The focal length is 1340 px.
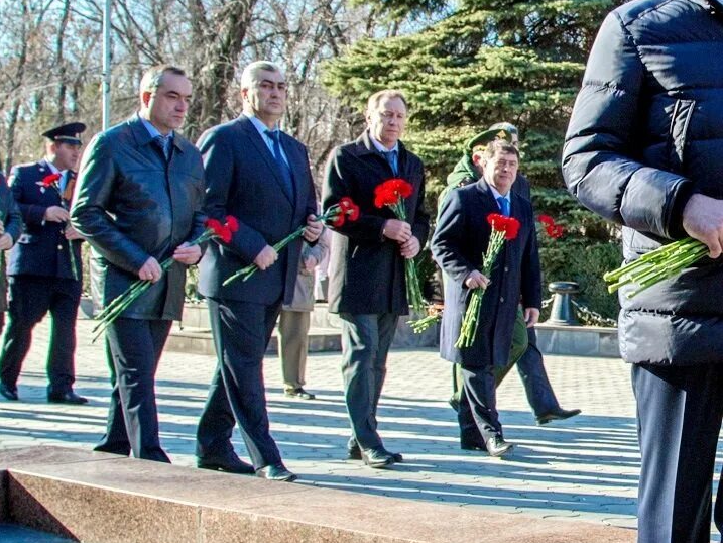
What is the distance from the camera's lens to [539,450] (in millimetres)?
8618

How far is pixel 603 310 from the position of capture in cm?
2104

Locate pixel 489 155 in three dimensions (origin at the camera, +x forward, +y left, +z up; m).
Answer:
(8.70, -0.83, 0.75)

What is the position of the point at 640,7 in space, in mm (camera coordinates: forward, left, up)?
(3287, -692, 656)

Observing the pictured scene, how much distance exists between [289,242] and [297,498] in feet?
8.85

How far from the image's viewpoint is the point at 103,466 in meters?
5.32

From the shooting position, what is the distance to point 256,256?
6852mm

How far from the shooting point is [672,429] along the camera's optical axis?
10.6ft

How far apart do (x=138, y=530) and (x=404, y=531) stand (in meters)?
1.09

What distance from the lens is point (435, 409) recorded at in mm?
11226

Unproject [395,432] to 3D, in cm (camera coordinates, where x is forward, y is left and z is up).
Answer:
(958, -25, -114)

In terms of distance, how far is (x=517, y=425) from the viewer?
9.97 m

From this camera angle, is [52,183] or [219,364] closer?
[219,364]

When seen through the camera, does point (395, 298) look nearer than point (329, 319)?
Yes

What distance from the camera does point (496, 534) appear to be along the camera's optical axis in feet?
13.4

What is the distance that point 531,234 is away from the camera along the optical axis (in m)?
8.81

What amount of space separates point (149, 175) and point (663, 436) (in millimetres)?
4255

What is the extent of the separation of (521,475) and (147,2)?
2952cm

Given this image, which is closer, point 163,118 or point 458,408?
point 163,118

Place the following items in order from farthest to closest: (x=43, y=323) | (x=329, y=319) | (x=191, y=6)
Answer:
1. (x=191, y=6)
2. (x=43, y=323)
3. (x=329, y=319)

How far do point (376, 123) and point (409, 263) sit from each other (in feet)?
2.85

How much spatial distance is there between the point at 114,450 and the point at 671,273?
14.7 ft

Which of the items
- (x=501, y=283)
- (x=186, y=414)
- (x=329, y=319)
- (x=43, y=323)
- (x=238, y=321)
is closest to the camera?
(x=238, y=321)
